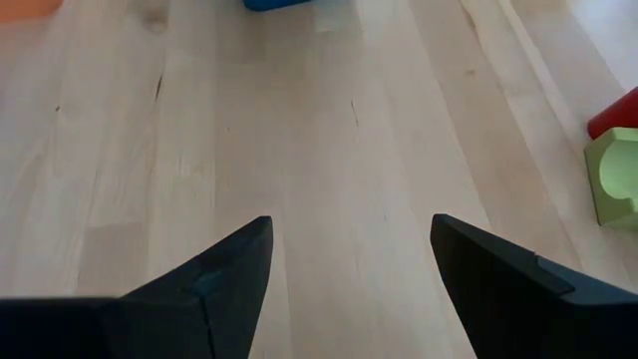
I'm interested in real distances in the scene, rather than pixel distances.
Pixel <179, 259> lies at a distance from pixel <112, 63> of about 8 in.
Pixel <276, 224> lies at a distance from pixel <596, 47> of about 12 in.
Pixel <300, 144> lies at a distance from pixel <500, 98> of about 7 in.
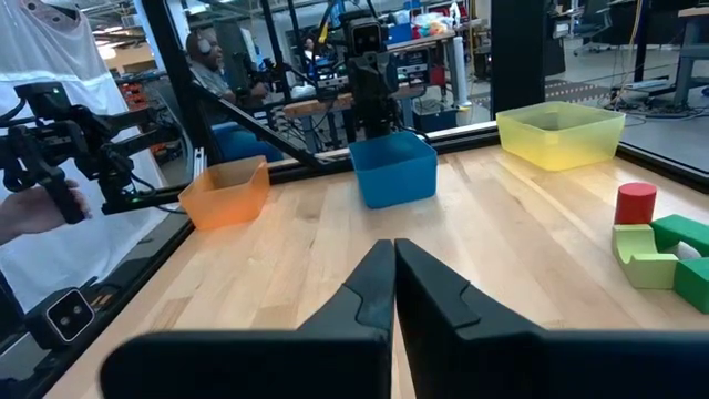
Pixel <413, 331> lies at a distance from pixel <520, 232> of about 15 in.
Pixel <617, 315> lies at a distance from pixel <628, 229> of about 4 in.
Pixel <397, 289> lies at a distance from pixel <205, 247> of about 19 in.
